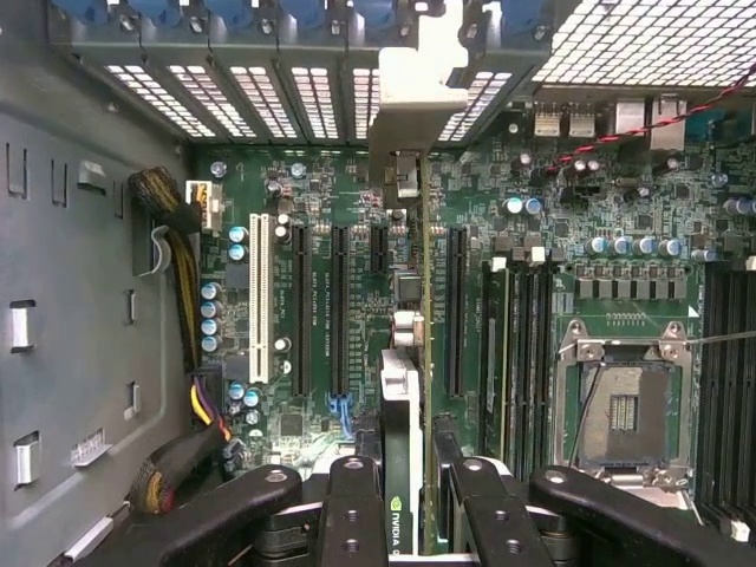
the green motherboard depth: 249 mm.
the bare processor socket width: 77 mm.
